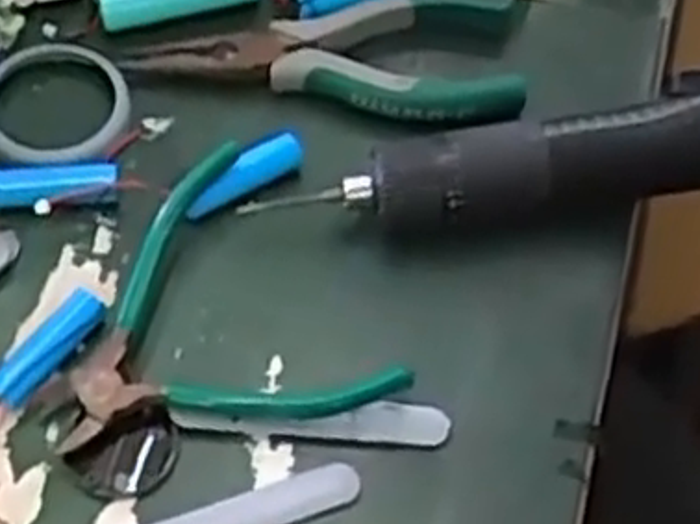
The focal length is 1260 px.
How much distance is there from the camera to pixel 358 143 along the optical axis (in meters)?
0.50

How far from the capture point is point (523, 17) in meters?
0.54

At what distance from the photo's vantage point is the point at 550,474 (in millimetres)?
431

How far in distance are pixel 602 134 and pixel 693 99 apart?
0.121 ft

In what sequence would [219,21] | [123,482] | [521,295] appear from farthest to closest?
[219,21]
[521,295]
[123,482]

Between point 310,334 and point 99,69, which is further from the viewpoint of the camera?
point 99,69

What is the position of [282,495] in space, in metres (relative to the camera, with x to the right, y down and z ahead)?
(-0.023, 0.079, 0.422)

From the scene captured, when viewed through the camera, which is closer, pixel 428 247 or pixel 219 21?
pixel 428 247

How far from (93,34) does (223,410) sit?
0.18 m

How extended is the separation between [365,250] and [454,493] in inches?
3.91

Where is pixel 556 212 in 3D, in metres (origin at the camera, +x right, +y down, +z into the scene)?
(0.076, -0.018, 0.470)

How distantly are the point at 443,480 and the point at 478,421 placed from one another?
0.03 m

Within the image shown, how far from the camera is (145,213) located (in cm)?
47.7

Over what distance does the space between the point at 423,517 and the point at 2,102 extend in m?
0.24

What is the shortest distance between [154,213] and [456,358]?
0.413ft

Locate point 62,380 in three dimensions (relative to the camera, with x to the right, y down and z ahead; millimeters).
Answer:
(-99, 41, 430)

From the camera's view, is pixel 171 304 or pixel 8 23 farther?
pixel 8 23

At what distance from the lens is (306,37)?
20.21 inches

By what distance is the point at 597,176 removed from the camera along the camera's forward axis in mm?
468

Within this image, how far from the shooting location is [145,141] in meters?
0.49

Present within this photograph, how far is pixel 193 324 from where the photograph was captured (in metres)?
0.46

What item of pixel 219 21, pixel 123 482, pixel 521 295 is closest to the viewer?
pixel 123 482

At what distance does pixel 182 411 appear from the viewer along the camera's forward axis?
428 millimetres
